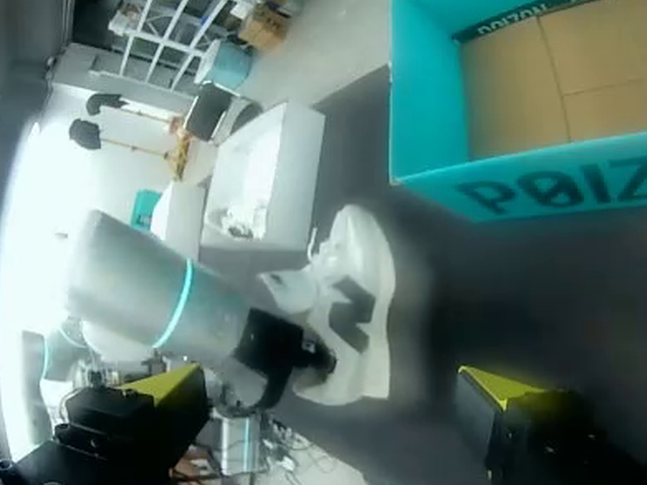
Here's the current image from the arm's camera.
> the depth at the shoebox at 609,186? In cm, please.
I'd say 21.8 cm.
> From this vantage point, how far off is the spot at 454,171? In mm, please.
I'd say 264 mm.
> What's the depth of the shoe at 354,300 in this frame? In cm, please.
Its depth is about 43.8 cm.
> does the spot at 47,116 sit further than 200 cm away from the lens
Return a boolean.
true
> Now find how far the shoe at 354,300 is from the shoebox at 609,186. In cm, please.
Around 32.1 cm, point to point.
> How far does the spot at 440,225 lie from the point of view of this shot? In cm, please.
Maybe 44.6 cm.
